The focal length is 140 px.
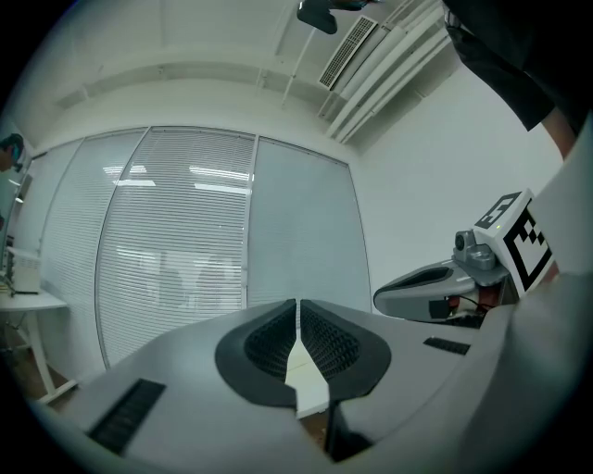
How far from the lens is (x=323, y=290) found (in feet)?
3.431

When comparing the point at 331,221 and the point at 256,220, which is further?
the point at 331,221

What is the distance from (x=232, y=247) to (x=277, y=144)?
3.847ft

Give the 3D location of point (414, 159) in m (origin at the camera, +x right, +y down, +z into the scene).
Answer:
(1.142, -0.726, 1.048)

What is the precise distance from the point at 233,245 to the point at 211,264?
18.6 cm

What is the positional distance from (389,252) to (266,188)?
1255mm

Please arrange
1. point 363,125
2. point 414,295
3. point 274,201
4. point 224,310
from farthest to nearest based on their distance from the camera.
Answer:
point 363,125
point 274,201
point 224,310
point 414,295

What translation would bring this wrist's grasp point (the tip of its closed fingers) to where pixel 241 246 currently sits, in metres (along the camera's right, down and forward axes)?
(-0.387, 0.036, 0.785)

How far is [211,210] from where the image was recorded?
0.890 meters

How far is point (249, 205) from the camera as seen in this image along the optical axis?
1017 mm

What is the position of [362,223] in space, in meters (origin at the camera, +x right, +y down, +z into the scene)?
(0.719, -0.110, 1.480)

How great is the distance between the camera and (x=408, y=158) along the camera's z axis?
1.113 metres

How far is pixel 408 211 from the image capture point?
1.085 metres

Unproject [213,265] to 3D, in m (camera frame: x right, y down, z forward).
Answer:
(-0.532, 0.201, 0.795)

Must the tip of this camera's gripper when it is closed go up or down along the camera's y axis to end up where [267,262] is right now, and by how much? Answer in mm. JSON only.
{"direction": "down", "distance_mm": 148}

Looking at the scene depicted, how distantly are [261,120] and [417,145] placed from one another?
5.690ft

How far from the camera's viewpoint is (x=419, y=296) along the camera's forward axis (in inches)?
3.64

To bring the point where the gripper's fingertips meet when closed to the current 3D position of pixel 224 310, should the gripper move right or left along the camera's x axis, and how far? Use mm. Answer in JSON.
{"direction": "left", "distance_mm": 456}

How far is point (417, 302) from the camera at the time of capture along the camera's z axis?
0.305 ft

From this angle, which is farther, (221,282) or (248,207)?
(248,207)

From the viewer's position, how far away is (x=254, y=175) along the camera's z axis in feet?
3.694

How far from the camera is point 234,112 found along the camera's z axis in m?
1.264

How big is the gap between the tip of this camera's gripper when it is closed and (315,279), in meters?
0.993

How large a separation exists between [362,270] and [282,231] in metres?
0.868

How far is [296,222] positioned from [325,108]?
2164 mm

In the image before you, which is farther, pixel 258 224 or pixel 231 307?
pixel 258 224

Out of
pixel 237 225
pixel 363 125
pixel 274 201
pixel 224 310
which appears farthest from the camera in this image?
pixel 363 125
